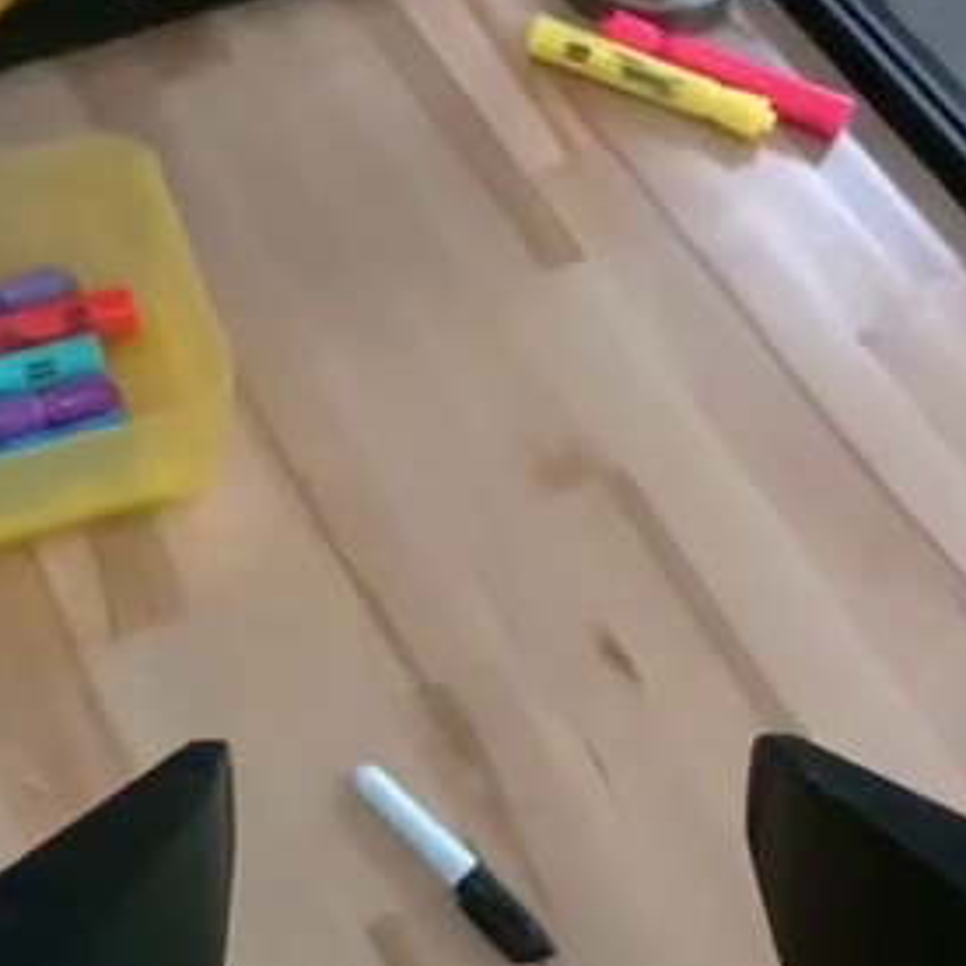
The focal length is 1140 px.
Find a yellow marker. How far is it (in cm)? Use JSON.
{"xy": [565, 47], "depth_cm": 53.6}
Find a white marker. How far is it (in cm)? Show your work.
Location: (495, 911)
Opposite edges: (364, 767), (536, 956)
Apparent size = sqrt((536 - 364)^2 + (956 - 767)^2) = 256 px
Physical size: about 8.2 cm
Distance from the camera = focal length * physical size / apparent size = 1140 * 8.2 / 256 = 36.5 cm
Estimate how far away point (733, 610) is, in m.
0.432
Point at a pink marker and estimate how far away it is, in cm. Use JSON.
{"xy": [813, 106], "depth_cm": 53.6}
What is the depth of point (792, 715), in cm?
41.6
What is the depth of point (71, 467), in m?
0.382
